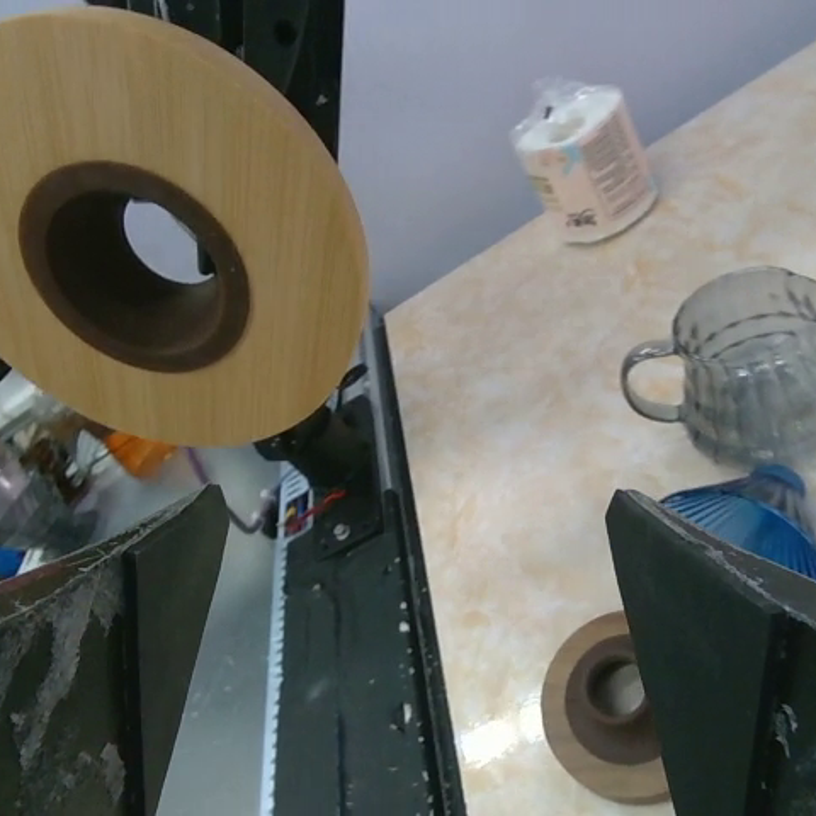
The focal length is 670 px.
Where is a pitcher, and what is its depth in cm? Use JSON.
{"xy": [776, 390], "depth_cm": 36.4}
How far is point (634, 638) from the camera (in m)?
0.132
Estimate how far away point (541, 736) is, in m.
0.377
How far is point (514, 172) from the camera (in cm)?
79.9
